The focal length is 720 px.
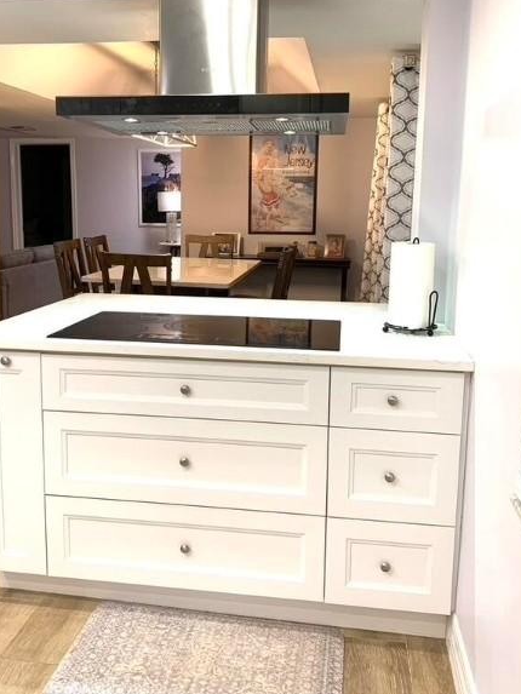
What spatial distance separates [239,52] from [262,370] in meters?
1.04

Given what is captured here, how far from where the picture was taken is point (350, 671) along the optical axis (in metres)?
2.05

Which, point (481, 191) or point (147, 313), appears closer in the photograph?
point (481, 191)

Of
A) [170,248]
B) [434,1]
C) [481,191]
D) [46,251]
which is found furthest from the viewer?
[170,248]

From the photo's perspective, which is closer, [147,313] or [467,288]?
[467,288]

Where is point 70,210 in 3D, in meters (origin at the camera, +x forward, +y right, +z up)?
(9.67, -2.60, 1.88)

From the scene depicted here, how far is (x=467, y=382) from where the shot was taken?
6.63 feet

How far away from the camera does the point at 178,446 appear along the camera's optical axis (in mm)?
2158

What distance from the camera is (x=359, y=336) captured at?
2.31 m

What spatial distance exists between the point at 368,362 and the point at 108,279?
2.74 meters

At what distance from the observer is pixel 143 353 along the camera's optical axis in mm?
2111

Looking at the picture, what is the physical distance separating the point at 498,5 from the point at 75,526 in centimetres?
191

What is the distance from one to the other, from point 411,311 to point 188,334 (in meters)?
0.71

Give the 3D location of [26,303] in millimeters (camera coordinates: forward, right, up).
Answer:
(6165, -2049, 381)

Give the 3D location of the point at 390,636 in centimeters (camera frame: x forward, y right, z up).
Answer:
(222, 39, -88)

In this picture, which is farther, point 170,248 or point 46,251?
point 170,248

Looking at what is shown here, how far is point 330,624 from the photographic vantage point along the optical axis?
224 cm

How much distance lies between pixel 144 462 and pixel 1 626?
2.18ft

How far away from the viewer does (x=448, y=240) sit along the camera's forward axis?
2.46 meters

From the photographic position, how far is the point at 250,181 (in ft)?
23.0

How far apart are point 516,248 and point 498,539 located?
635 millimetres

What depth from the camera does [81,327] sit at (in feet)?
7.78

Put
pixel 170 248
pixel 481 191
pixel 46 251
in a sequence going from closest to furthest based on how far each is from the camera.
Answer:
pixel 481 191 → pixel 46 251 → pixel 170 248
